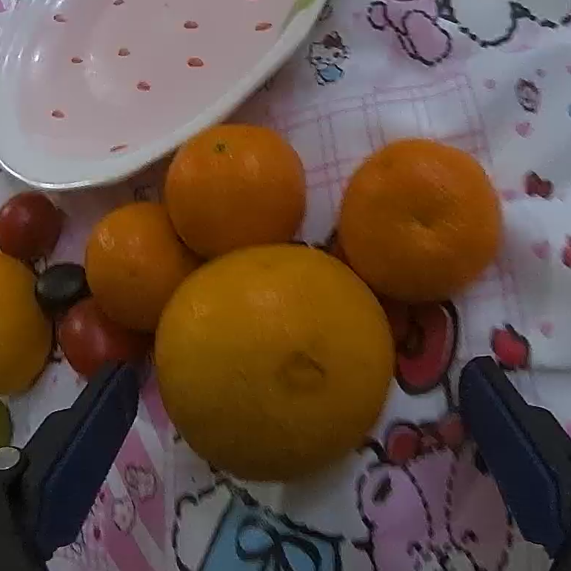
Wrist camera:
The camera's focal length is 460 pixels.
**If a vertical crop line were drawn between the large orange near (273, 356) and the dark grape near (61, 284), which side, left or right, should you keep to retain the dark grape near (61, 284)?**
Left

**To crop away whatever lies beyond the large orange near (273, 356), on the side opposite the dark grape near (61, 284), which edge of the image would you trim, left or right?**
Right

